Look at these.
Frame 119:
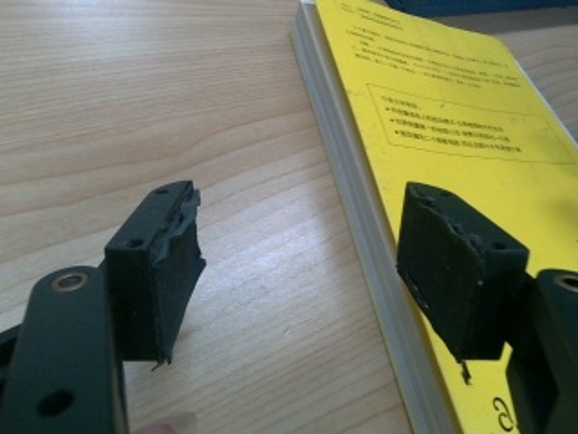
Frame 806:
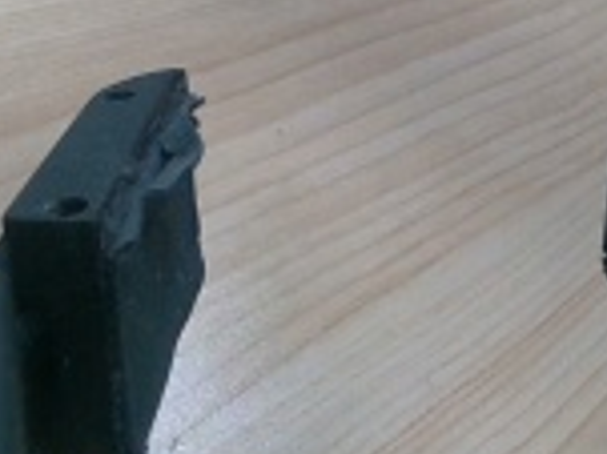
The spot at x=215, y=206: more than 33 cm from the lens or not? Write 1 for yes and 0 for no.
0
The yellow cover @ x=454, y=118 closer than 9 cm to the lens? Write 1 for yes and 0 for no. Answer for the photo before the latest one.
0
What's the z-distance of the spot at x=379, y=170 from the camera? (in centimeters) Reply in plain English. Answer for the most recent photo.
That's 22.2 cm.
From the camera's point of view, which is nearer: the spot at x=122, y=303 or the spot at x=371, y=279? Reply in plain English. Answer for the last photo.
The nearer one is the spot at x=122, y=303.
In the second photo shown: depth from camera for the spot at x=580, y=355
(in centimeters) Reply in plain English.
The depth is 20.7 cm.
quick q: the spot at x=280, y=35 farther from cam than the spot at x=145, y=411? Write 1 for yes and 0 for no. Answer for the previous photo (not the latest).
1
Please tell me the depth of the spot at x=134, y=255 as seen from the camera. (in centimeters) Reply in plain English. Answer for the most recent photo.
Looks like 8.4 cm.
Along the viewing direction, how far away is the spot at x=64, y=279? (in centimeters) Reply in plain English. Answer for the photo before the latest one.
I'd say 7.0 cm.
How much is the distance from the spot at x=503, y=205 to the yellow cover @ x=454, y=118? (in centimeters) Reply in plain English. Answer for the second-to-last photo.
4.8 cm or so.
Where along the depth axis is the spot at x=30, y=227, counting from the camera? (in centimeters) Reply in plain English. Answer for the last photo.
7.9 cm.
